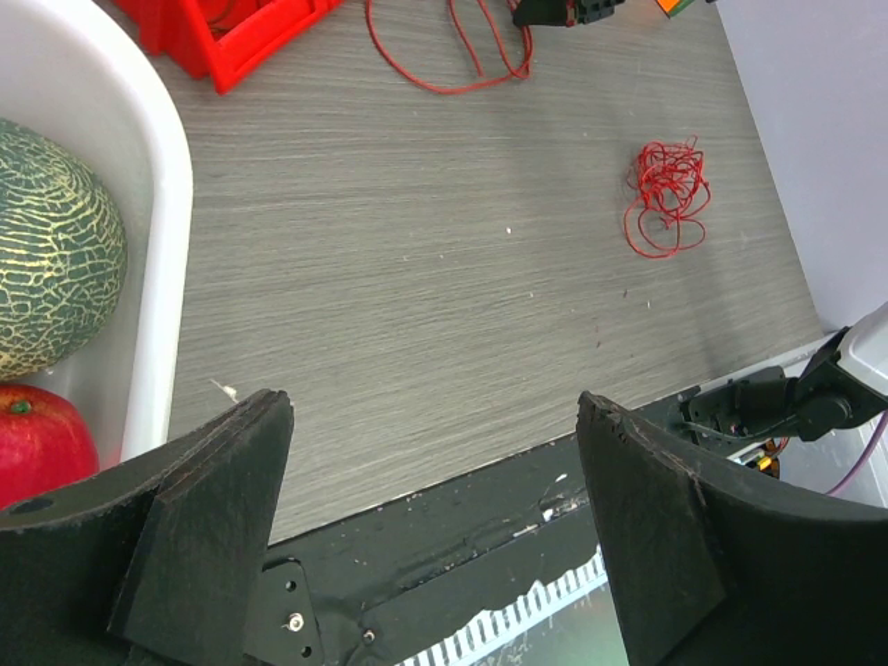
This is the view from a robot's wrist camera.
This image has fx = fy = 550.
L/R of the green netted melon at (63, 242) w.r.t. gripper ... left
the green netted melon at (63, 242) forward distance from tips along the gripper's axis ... 9.0 cm
